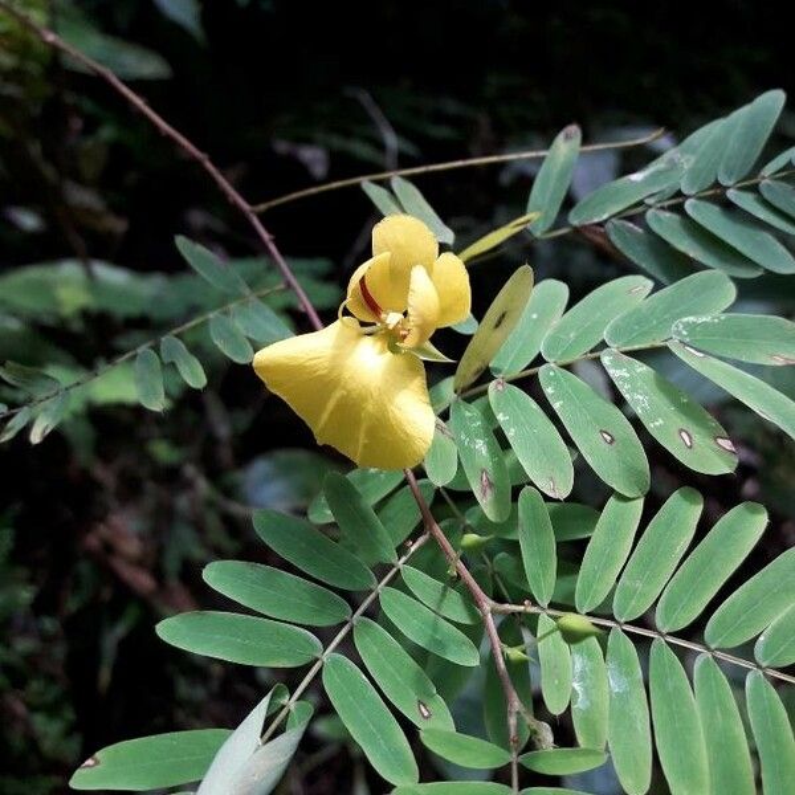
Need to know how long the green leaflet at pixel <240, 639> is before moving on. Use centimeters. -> My estimate is 2.5 centimetres.
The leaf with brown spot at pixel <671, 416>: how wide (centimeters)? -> Close to 0.8 centimetres.
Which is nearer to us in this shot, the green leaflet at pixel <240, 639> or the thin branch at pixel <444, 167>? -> Pretty sure it's the green leaflet.
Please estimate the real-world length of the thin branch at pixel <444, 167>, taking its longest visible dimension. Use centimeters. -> 8.2 centimetres end to end.
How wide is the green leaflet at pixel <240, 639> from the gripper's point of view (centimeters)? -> Roughly 0.7 centimetres.
